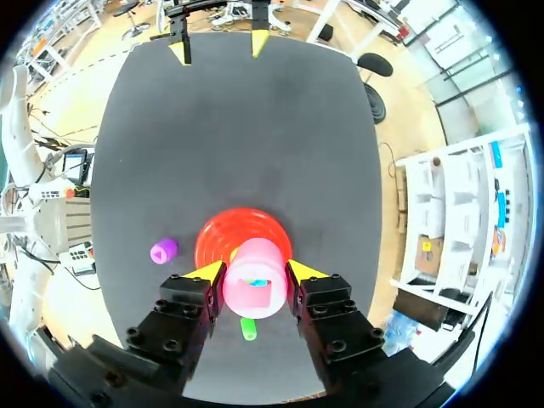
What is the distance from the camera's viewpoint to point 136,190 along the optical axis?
11.11 inches

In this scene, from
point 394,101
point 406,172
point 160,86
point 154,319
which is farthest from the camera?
point 394,101

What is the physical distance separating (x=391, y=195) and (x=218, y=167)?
147.3 cm

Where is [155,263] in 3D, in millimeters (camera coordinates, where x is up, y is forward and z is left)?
(-124, 282, 201)

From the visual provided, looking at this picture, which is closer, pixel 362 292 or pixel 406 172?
pixel 362 292

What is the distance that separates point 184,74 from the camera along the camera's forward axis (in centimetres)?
30.2

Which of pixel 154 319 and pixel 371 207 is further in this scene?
pixel 371 207

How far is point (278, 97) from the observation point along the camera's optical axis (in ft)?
1.08

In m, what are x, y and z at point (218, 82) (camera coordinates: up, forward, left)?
(0.243, 0.312, 0.092)

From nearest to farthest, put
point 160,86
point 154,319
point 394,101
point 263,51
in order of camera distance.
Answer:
point 154,319 < point 160,86 < point 263,51 < point 394,101

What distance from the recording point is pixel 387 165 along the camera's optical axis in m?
1.23

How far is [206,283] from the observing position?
0.07m

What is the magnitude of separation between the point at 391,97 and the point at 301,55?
1.71 m

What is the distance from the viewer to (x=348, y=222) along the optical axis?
0.34 m

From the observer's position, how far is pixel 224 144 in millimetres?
311

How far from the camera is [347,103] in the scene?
0.35 m

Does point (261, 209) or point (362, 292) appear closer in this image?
point (261, 209)

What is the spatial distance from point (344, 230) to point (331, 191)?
3.39 inches

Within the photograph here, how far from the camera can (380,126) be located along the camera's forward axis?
4.055 ft

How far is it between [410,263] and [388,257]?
0.23 metres

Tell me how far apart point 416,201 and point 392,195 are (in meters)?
0.24

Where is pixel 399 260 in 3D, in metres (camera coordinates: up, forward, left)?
(-0.566, 1.220, -1.255)

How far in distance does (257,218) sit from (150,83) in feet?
1.27
